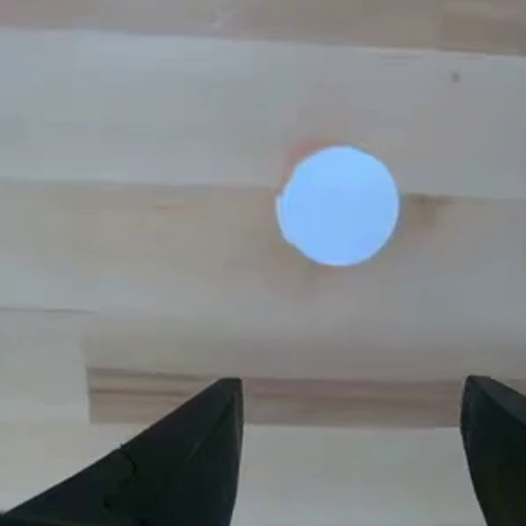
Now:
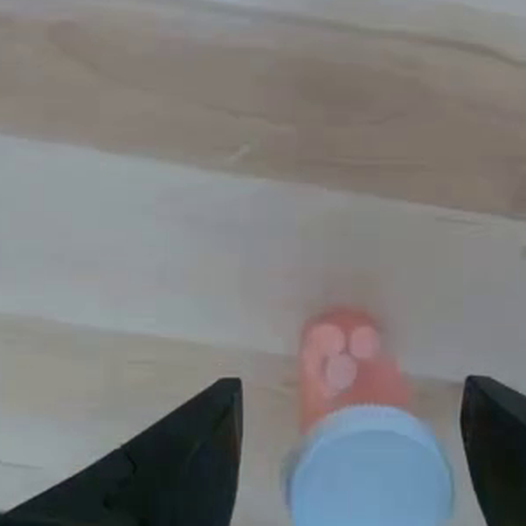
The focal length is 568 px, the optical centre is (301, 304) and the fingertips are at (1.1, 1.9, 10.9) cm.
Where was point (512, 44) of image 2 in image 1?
out of view
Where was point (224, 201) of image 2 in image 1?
[214, 63]
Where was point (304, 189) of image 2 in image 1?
[276, 45]
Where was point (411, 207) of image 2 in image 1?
[361, 50]
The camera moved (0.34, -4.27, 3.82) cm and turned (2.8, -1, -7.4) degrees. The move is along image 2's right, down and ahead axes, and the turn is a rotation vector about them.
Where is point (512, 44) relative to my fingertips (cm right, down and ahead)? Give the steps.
Match in image 1: out of view, so can't triangulate
Depth by eye ~ 12.7 cm
Right of the camera = (x - centre x) * depth / focal length = (512 - 301) * 12.7 / 568 = 4.7 cm
Down from the camera = (y - centre y) * depth / focal length = (44 - 304) * 12.7 / 568 = -5.8 cm
From the fingertips = (right, down, depth) - fingertips = (4.7, -5.8, 12.7) - (1.1, 1.9, 10.9) = (3.6, -7.7, 1.8) cm
Is that point where the fingertips would close? no
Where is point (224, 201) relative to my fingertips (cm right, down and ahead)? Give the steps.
Match in image 1: (214, 63)
Lens distortion: small
Without the rotation = (214, 63) rotated by (-2.8, 1, 7.4) degrees = (255, 87)
Disparity in y = 87 - 201 = -114 px
Pixels from centre = 87 - 304 = -217 px
Depth = (focal length * move down - pixels from centre * move ahead) / disparity = (568 * (-4.27) - (-217) * 3.82) / (-114) = (-2425.36 - (-828.94)) / (-114) = -1596.42 / (-114) = 14.0 cm
Right of the camera = (x - centre x) * depth / focal length = (224 - 301) * 14.0 / 568 = -1.9 cm
Down from the camera = (y - centre y) * depth / focal length = (201 - 304) * 14.0 / 568 = -2.5 cm
From the fingertips = (right, down, depth) - fingertips = (-1.9, -2.5, 14.0) - (1.1, 1.9, 10.9) = (-3.0, -4.4, 3.1) cm
Is that point where the fingertips would close? no
